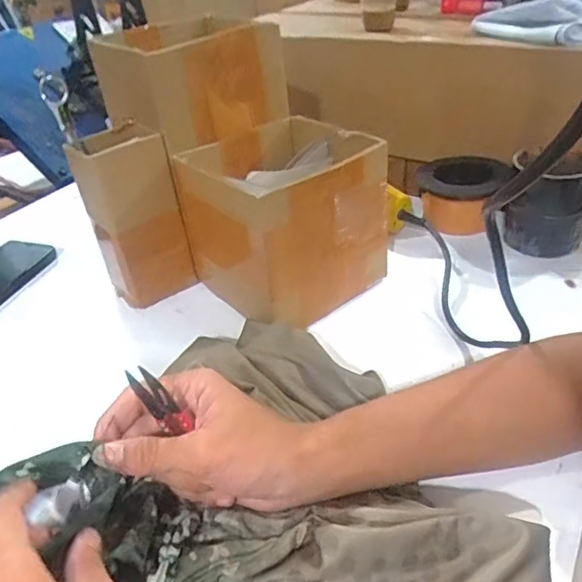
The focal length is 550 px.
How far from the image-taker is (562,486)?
1.242ft

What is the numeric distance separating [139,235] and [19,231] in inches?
11.11

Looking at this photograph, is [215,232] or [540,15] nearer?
[215,232]

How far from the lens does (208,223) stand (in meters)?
0.533

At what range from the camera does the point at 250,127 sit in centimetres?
58.5

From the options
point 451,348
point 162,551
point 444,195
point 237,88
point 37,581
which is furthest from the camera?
point 444,195

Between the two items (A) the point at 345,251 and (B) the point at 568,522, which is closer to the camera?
(B) the point at 568,522

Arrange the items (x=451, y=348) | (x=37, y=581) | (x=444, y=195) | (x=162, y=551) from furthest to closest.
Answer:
(x=444, y=195) > (x=451, y=348) > (x=162, y=551) > (x=37, y=581)

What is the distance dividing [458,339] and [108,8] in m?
0.975

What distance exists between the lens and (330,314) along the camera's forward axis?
55.4cm

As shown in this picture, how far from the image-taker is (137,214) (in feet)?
1.801

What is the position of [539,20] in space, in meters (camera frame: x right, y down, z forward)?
(0.295, -0.320, 0.650)

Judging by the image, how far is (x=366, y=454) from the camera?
0.343 meters

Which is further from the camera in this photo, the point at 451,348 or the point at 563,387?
the point at 451,348

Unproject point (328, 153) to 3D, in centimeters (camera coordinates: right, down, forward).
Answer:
(3.9, -14.4, 57.2)

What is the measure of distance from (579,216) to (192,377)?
0.461 metres

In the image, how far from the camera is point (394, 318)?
0.541m

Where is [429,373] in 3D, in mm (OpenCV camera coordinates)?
(121, 72, 480)

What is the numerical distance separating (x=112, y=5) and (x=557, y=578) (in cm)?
115.7

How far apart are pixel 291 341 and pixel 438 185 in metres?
0.266

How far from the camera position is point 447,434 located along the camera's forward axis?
359 mm

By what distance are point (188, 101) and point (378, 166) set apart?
190mm

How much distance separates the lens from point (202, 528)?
0.344 m
